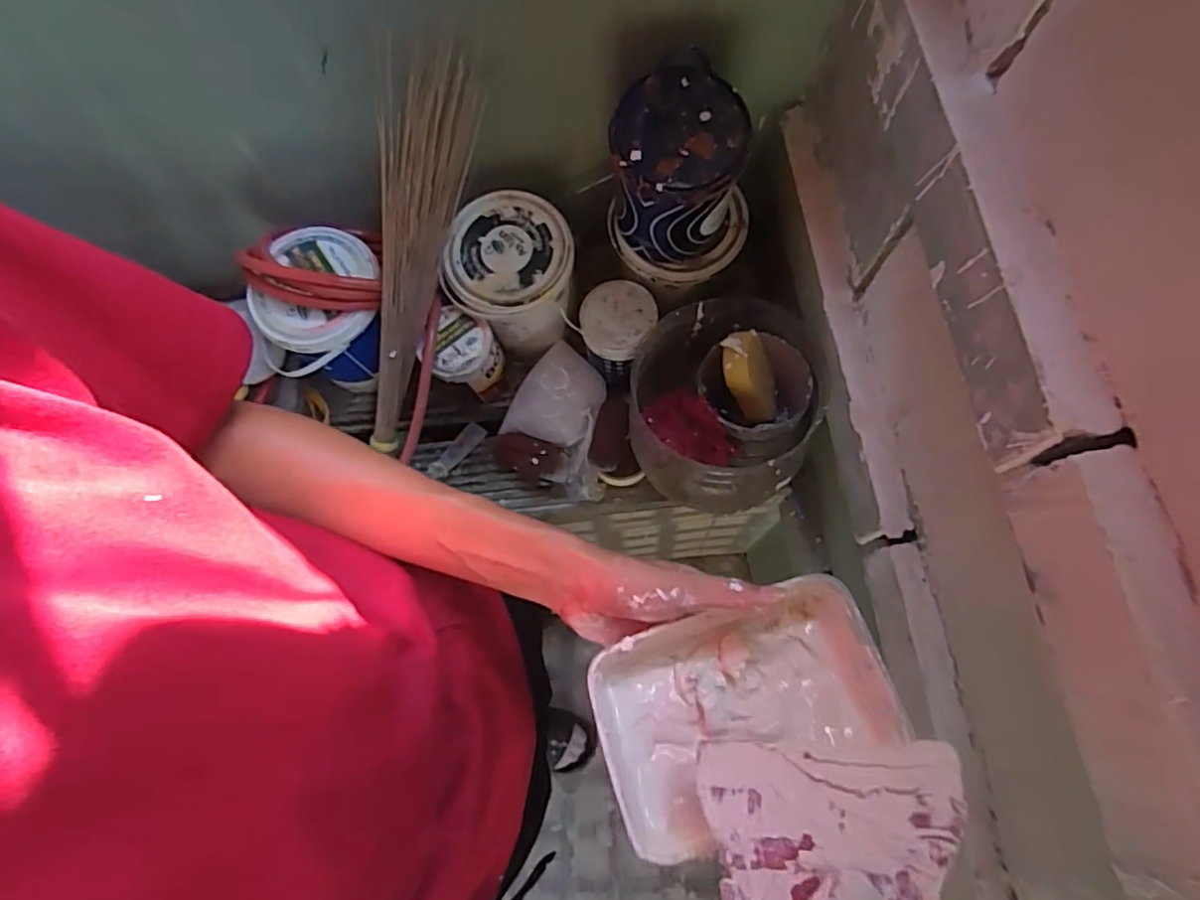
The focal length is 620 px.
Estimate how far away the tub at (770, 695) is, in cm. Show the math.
Edges: (608, 774), (880, 657)
True size ~ 17.8 cm
Size in pixels = sqrt((880 - 608)**2 + (774 - 657)**2) = 296 px
Distance from the camera = focal length * true size / size in pixels = 620 * 17.8 / 296 = 37.3 cm
